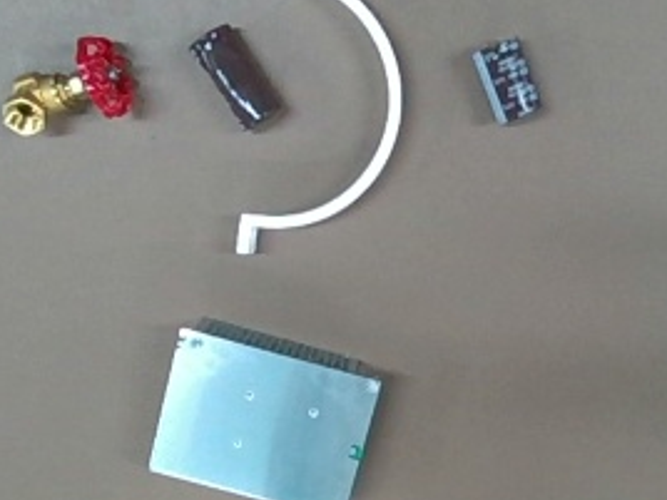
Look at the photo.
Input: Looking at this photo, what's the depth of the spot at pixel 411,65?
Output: 60.4 cm, roughly.
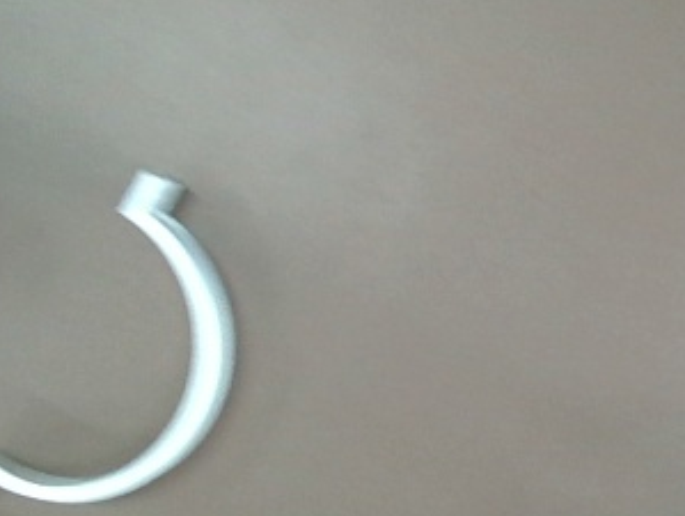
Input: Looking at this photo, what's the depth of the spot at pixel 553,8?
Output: 45.0 cm, roughly.
